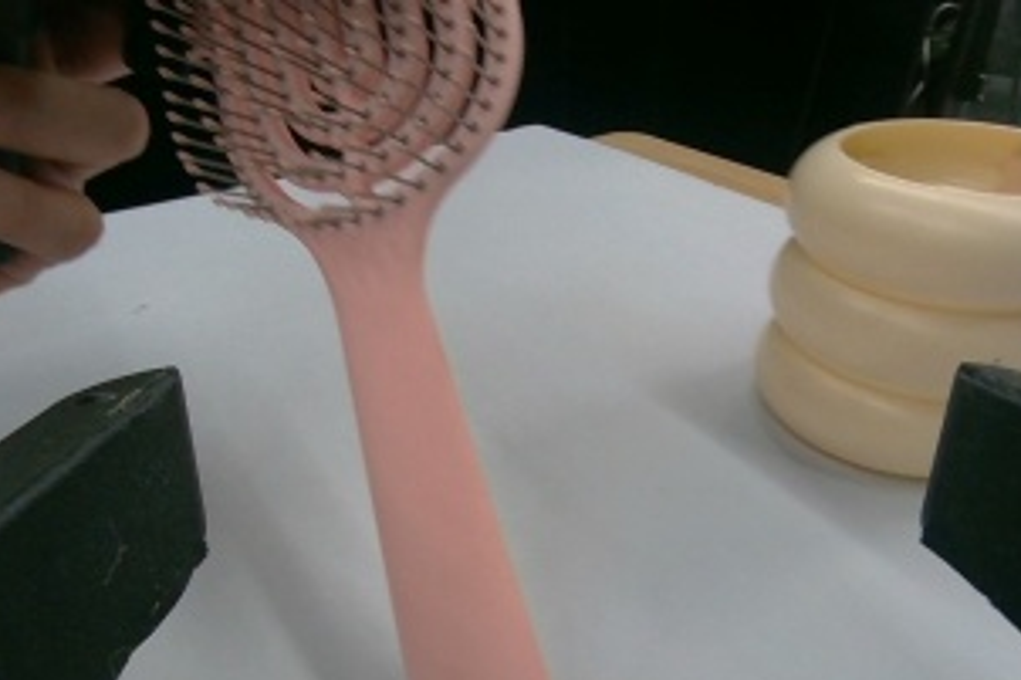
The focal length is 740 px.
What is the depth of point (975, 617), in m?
0.21
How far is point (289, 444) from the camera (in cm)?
27.8
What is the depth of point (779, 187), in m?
0.54
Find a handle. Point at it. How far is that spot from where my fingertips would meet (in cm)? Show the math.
Where the fingertips would meet: at (567, 448), depth ≈ 11.2 cm
Handle: at (478, 678), depth ≈ 15.6 cm
Forward = object depth − fingertip depth = 15.6 − 11.2 = 4.4 cm
Right of the fingertips ≈ -1.5 cm
Down from the fingertips ≈ 5.1 cm
Straight-line distance = √(forward² + right² + down²) = √(4.4² + (-1.5)² + 5.1²) = 6.9 cm
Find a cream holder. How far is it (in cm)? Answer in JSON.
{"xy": [965, 221], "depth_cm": 19.8}
